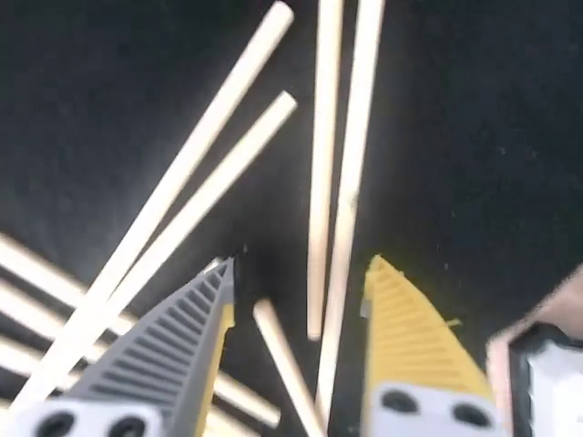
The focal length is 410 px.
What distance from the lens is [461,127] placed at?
4.99 inches

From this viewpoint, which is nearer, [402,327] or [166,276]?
[402,327]

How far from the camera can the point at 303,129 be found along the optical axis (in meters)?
0.127

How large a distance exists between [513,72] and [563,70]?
15 mm

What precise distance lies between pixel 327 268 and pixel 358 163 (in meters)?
0.038

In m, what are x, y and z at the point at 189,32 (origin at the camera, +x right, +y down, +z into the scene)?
(-0.026, -0.051, 0.118)

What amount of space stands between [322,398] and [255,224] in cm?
7.3

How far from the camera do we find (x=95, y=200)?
13.2 cm

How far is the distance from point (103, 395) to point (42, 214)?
0.253ft

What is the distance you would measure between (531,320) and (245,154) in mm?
113

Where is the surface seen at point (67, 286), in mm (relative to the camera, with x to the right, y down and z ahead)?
(-71, 25, 139)

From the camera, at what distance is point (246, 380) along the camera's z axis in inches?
6.08

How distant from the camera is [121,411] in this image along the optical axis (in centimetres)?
7.1

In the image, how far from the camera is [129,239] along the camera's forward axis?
0.135m

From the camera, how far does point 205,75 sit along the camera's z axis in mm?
122

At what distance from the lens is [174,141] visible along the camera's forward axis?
127 mm

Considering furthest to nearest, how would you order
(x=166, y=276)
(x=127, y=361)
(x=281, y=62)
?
(x=166, y=276)
(x=281, y=62)
(x=127, y=361)

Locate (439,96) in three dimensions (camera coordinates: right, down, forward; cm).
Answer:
(4.7, -3.5, 12.4)

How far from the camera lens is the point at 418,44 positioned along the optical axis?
12.0cm

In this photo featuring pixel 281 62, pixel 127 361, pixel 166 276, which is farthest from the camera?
pixel 166 276

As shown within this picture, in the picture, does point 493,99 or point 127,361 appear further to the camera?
point 493,99

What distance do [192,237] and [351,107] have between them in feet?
0.213

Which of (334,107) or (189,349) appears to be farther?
(334,107)
